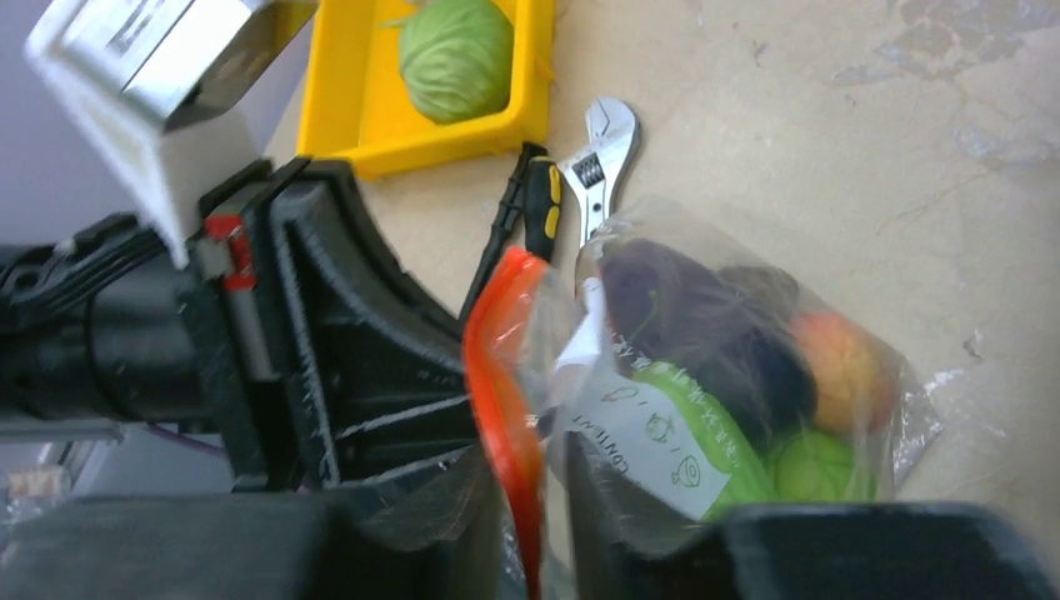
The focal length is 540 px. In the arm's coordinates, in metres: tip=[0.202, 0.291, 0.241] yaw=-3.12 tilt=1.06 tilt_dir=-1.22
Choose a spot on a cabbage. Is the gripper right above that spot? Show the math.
Cabbage: pixel (458, 34)
Going straight down, the gripper lands at: (713, 439)
Offset right in the image ~ -0.141 m
Offset up in the image ~ 0.289 m
Image right, in the arm's axes = (cos(yaw), sin(yaw)) = (cos(-3.12), sin(-3.12)) = (-1.000, -0.022)
Image up, in the arm's axes = (-sin(yaw), cos(yaw)) = (0.022, -1.000)
Move = offset right * image right + offset up * image up = -0.141 * (-1.000, -0.022) + 0.289 * (0.022, -1.000) = (0.147, -0.286) m
Goal = tip + move = (0.202, 0.291) + (0.147, -0.286) = (0.349, 0.005) m
Distance to move = sqrt(0.147**2 + (-0.286)**2) = 0.322 m
Lined up (within 0.02 m)? 0.322 >= 0.02, so no
